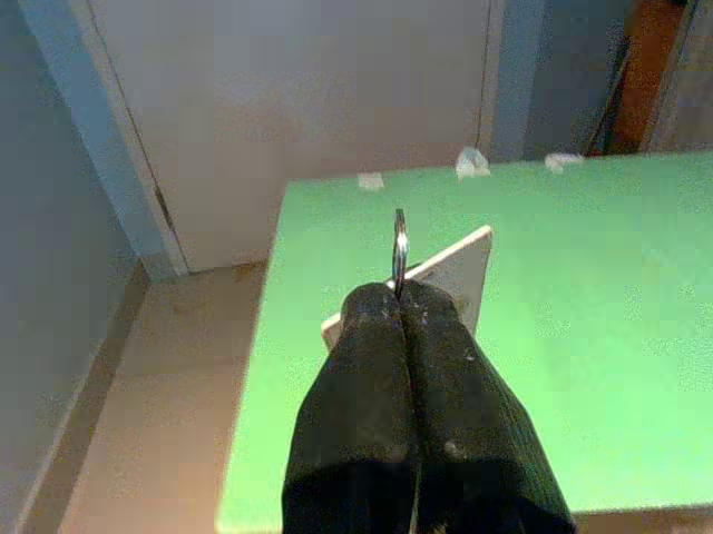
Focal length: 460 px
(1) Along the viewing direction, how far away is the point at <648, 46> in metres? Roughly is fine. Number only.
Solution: 0.96
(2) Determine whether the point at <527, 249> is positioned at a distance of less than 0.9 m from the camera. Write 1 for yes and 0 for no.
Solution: 1
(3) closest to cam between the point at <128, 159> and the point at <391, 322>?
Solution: point at <391, 322>
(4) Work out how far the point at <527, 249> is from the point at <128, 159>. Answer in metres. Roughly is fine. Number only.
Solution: 0.97
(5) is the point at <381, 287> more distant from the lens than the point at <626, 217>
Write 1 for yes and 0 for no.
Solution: 0
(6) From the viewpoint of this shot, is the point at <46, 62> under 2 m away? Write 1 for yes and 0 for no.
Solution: 1
